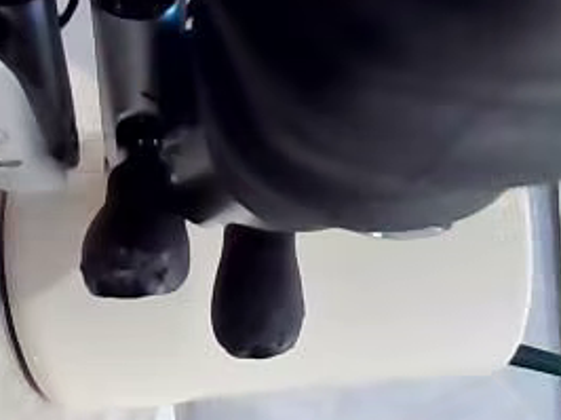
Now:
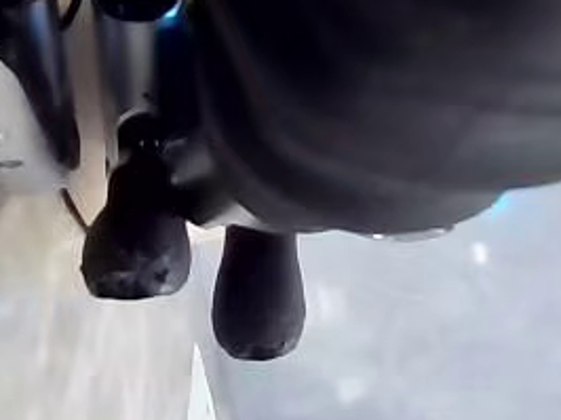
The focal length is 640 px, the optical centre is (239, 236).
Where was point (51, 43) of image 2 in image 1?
on the gripper
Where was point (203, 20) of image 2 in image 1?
on the gripper
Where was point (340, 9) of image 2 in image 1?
on the gripper
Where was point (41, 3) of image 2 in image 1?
on the gripper
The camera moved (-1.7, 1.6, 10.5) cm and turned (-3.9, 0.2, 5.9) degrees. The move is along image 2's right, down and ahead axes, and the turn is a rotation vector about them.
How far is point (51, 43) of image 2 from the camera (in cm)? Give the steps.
In image 1: it moves with the camera, so can't triangulate
Depth ≈ 9.0 cm
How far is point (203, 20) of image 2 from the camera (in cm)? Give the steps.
In image 1: it moves with the camera, so can't triangulate
Depth ≈ 7.2 cm
